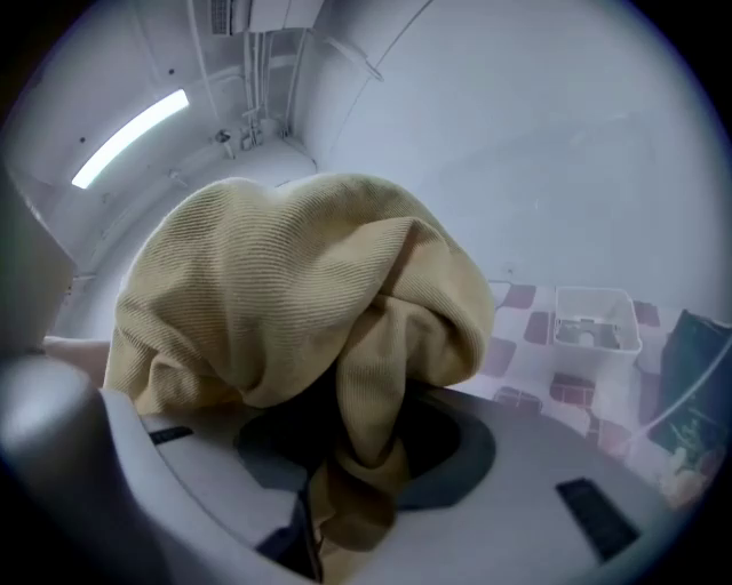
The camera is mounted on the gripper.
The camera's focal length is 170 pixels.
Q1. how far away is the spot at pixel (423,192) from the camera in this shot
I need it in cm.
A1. It's roughly 119.6 cm from the lens.

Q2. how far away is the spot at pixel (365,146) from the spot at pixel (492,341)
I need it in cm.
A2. The distance is about 184.8 cm.

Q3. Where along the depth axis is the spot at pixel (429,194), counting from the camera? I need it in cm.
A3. Close to 117.0 cm.

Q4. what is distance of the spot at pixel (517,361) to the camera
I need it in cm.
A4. The camera is 21.5 cm from the spot at pixel (517,361).

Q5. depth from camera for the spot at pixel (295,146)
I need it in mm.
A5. 2041 mm or so.

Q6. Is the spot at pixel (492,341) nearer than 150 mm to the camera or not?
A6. no

